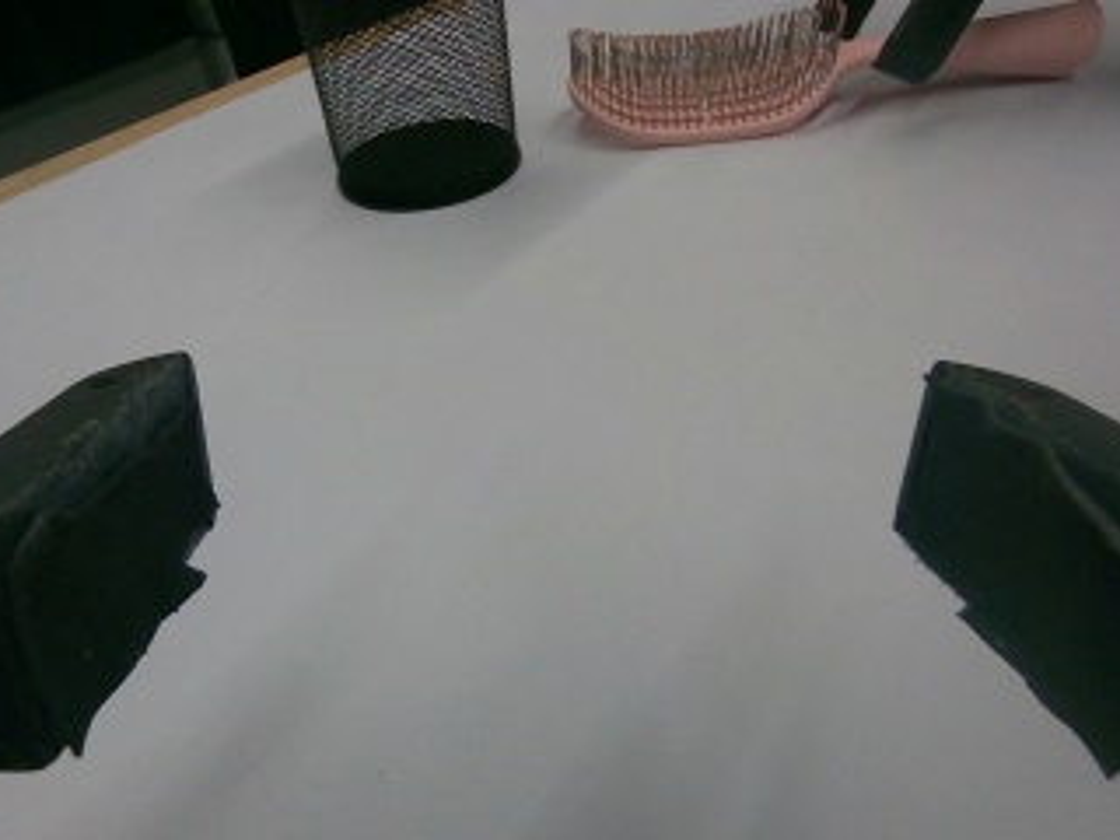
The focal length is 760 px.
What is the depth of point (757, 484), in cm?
18.4
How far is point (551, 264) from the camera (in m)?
0.272
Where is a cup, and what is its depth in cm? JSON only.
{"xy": [407, 57], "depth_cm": 27.7}
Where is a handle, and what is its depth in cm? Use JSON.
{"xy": [1030, 43], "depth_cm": 33.0}
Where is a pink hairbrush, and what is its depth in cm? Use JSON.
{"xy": [712, 85], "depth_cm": 33.5}
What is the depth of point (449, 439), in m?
0.210
